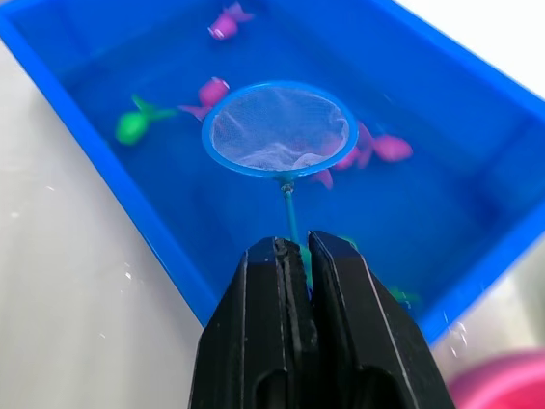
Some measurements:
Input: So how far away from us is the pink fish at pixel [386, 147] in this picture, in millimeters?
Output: 230 mm
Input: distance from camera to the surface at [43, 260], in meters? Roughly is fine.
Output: 0.25 m
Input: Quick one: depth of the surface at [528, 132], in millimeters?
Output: 191 mm
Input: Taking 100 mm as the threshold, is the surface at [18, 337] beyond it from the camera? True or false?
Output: true
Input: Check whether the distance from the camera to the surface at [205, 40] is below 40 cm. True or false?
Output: true
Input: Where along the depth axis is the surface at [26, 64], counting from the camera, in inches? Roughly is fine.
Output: 8 in
